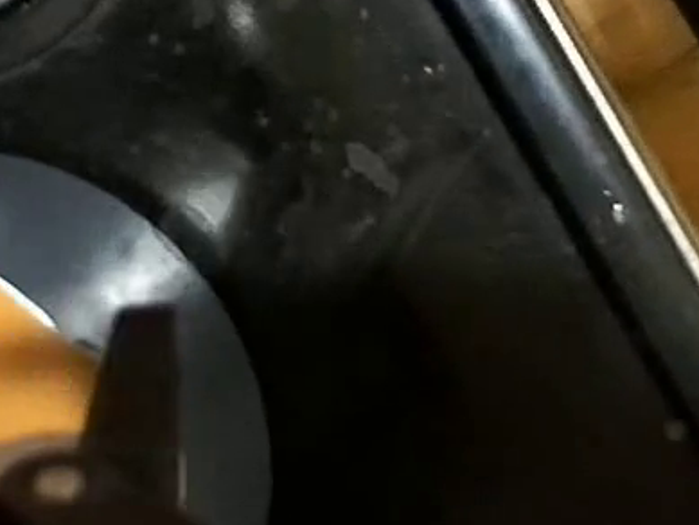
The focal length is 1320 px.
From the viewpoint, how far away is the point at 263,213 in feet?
1.49

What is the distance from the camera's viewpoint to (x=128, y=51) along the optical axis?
0.45 metres

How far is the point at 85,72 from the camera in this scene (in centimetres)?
44.8

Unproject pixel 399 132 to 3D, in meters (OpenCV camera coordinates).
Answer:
(0.016, -0.044, 0.442)

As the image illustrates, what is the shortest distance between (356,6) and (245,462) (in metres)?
0.15

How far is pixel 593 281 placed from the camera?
1.461 ft

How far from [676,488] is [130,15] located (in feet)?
0.81

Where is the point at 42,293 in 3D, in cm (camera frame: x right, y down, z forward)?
(-8.0, 0.8, 33.8)

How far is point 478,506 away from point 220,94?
16.9 centimetres

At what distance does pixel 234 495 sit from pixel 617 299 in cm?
14.2

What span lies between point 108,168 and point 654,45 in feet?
3.08

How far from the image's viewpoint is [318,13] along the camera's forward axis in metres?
0.44

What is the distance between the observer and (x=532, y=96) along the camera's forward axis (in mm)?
429

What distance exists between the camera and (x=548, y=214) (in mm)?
442

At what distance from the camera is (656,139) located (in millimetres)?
1313

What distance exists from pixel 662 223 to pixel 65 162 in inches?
8.02

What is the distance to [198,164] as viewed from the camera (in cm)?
45.1

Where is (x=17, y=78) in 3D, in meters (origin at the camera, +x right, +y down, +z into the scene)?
(-0.116, -0.064, 0.451)
